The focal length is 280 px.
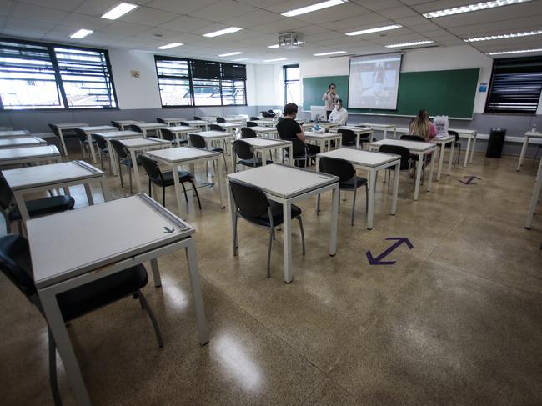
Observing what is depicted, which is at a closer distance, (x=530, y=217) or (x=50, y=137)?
(x=530, y=217)

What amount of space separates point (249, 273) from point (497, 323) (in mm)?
1726

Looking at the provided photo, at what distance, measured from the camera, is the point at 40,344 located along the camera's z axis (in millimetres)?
1691

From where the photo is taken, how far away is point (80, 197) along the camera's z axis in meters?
4.30

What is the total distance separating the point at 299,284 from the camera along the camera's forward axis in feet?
7.18

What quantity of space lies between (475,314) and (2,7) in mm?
7209

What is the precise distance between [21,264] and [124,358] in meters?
0.75

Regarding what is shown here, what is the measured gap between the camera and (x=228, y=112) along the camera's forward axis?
11.7 meters

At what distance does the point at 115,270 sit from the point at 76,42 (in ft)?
28.3

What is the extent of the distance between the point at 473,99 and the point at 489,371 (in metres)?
8.21

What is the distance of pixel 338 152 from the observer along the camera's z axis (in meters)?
3.54

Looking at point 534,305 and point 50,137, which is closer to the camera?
point 534,305

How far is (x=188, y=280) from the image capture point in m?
2.28

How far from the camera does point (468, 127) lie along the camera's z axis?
7828mm

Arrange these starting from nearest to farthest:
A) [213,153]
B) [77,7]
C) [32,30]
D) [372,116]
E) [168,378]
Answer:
[168,378]
[213,153]
[77,7]
[32,30]
[372,116]

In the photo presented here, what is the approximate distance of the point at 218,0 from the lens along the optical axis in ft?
13.0

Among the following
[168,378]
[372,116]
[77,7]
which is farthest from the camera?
[372,116]

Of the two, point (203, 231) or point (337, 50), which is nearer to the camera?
point (203, 231)

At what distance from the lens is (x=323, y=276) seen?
90.1 inches

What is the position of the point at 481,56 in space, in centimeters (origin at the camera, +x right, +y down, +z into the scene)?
(546, -380, 724)

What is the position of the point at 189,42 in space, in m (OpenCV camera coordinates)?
(-2.06, -4.06, 7.08)

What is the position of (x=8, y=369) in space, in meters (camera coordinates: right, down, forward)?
(-1.43, 0.91, 1.53)

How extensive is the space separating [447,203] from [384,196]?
0.81 m
